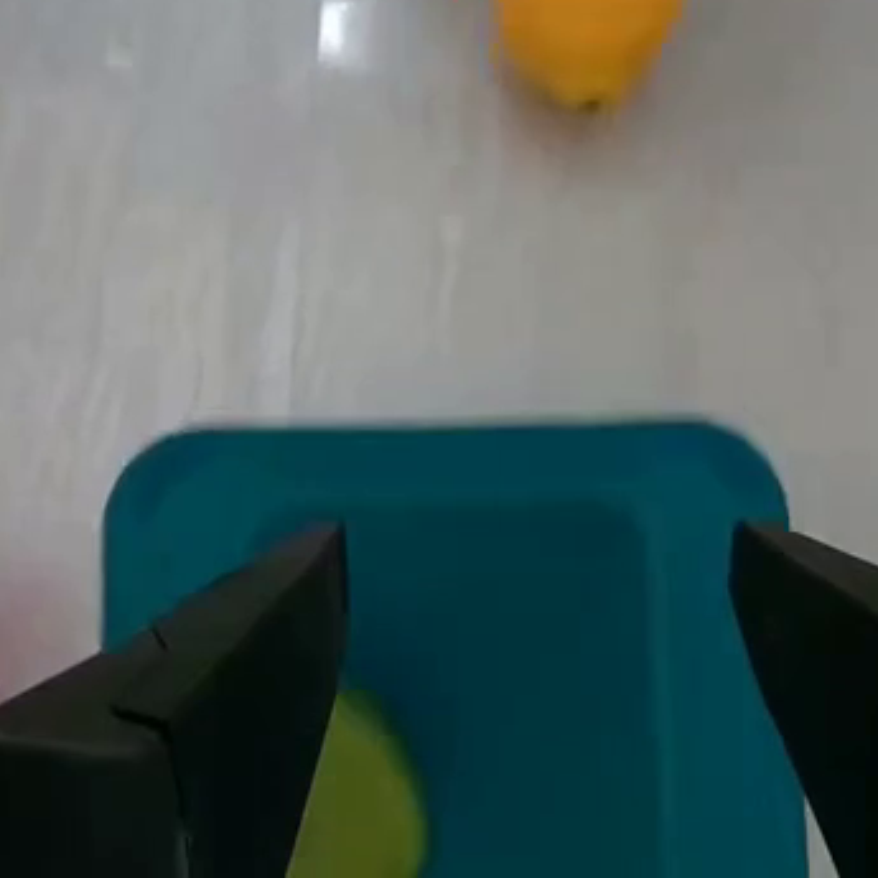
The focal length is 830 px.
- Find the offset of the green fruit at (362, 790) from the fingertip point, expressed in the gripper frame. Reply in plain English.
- 3.1 cm left, 6.9 cm down and 3.3 cm forward from the fingertips.
